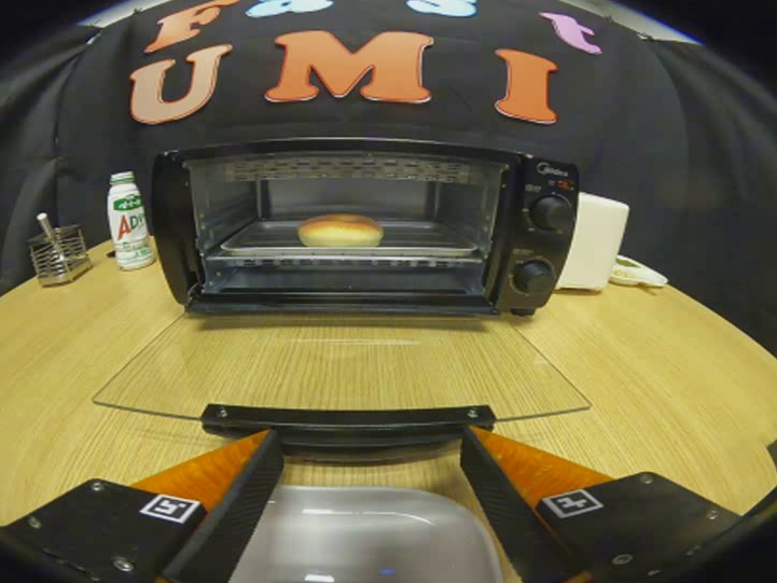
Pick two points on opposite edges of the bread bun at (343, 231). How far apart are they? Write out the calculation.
Physical size: about 8.0 cm
Edge pixels: (296, 231), (383, 231)
Apparent size = 383 - 296 = 87 px
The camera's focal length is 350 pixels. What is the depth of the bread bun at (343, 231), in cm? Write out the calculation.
Distance = focal length * physical size / apparent size = 350 * 8.0 / 87 = 32.2 cm
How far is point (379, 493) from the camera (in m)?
0.154
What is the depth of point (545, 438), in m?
0.194
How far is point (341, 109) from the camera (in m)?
0.625
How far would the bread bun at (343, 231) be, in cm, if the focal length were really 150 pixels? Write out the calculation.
Distance = focal length * physical size / apparent size = 150 * 8.0 / 87 = 13.8 cm
